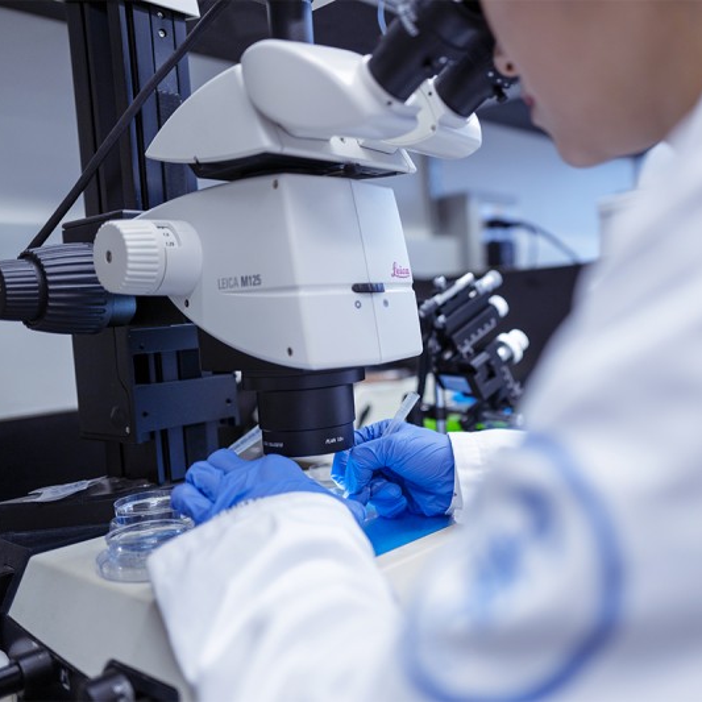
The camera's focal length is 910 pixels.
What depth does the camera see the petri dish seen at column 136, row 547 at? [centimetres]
53 centimetres or so.
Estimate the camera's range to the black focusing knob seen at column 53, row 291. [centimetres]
Around 60 centimetres.
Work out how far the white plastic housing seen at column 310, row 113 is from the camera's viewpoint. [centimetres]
It's 51 centimetres away.
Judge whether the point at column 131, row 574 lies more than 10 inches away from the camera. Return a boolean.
true
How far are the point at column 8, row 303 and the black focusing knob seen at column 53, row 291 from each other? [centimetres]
Estimated: 3 centimetres.
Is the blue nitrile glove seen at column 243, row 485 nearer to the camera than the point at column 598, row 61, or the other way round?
It looks like the point at column 598, row 61 is nearer.
